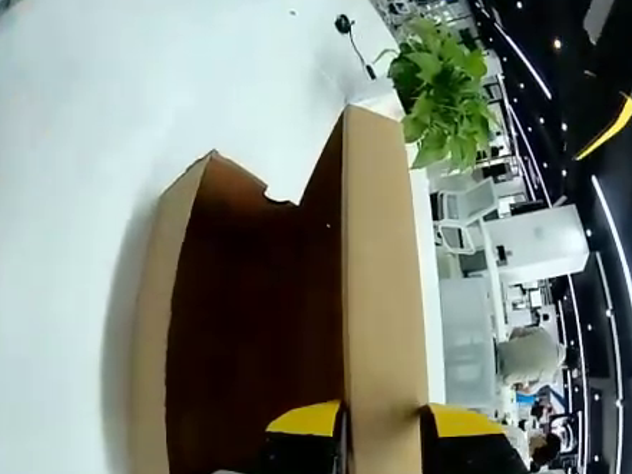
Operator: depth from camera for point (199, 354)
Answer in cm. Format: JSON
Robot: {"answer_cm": 26.2}
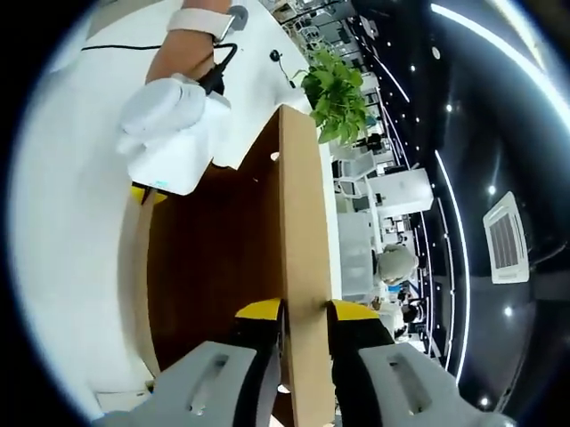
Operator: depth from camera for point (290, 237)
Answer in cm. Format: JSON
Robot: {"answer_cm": 12.2}
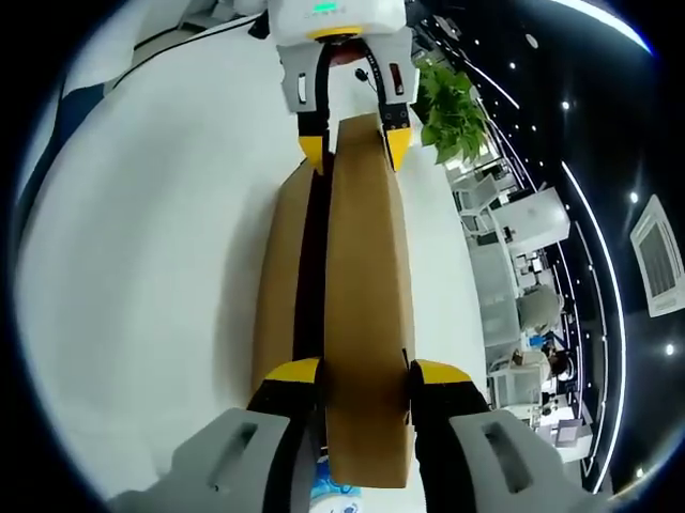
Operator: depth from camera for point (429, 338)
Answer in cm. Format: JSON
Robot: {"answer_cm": 45.5}
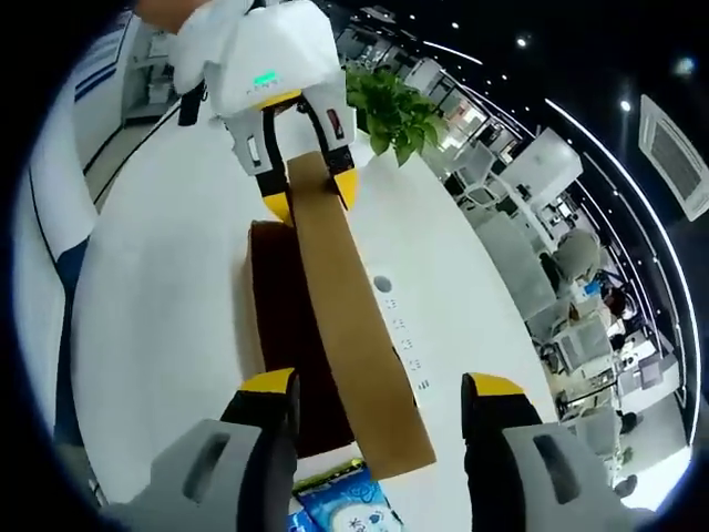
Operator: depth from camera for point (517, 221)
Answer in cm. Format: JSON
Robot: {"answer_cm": 248.2}
